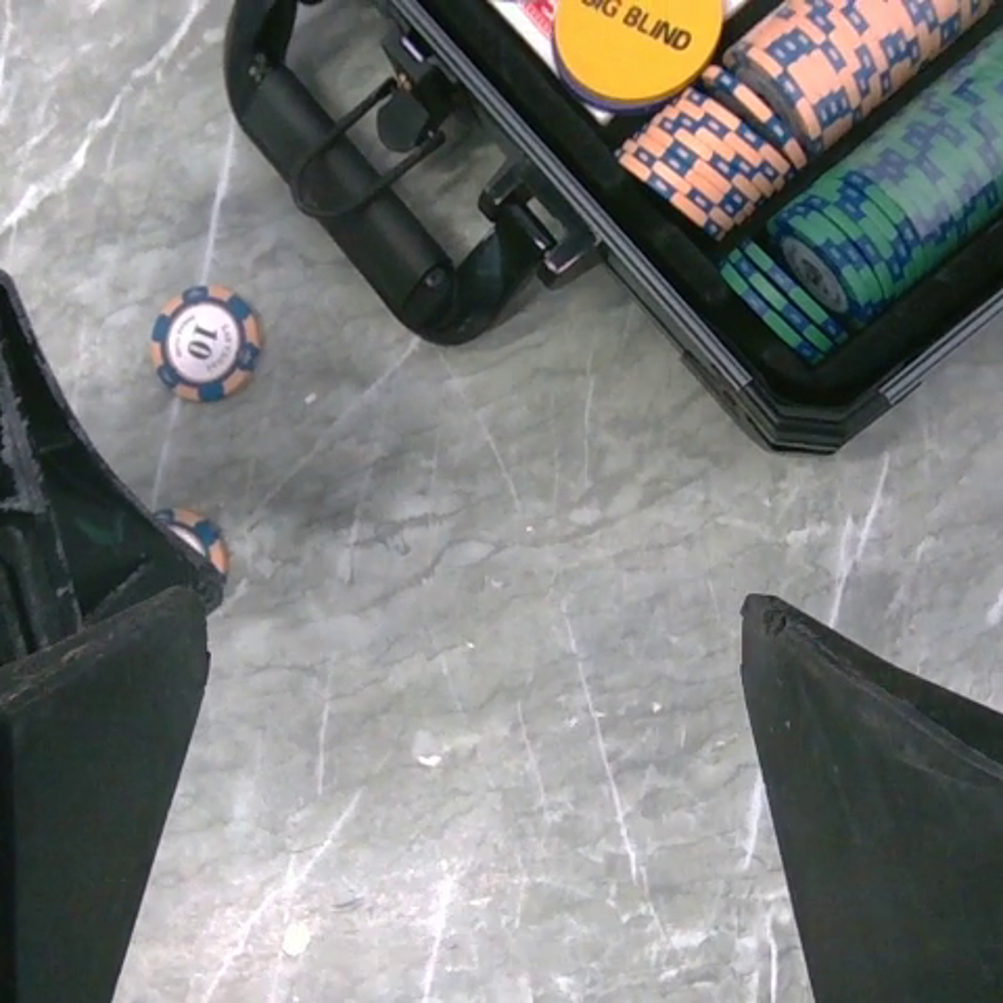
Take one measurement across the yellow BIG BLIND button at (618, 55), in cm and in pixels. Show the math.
Physical size ≈ 4.4 cm
Opposite edges: (556, 55), (711, 55)
Apparent size = 711 − 556 = 155 px
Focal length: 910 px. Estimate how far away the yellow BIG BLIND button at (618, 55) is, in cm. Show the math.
Distance = focal length × physical size / apparent size = 910 × 4.4 / 155 = 25.8 cm
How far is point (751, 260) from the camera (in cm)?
24.3
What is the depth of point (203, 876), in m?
0.310
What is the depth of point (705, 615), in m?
0.283
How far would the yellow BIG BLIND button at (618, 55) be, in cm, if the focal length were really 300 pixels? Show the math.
Distance = focal length × physical size / apparent size = 300 × 4.4 / 155 = 8.5 cm
